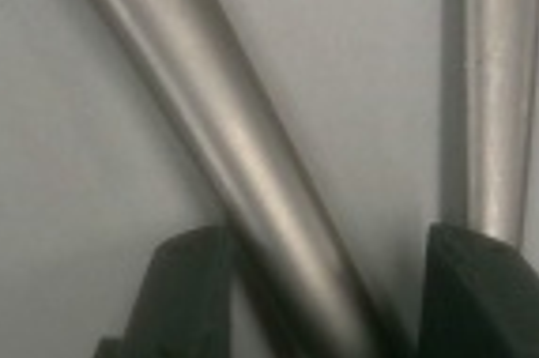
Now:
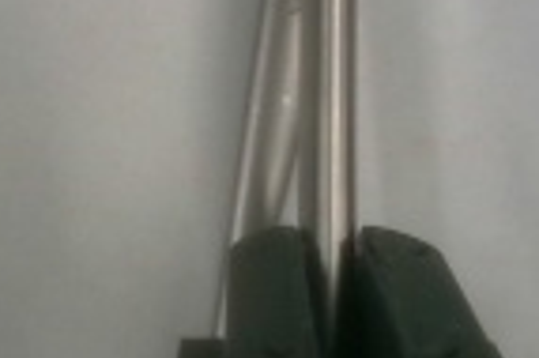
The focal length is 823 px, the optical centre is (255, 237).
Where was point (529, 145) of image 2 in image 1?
out of view
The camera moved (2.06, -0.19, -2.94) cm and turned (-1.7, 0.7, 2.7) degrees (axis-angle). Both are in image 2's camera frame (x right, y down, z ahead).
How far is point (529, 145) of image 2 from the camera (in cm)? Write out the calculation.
In image 1: out of view, so can't triangulate
Depth ~ 14.7 cm
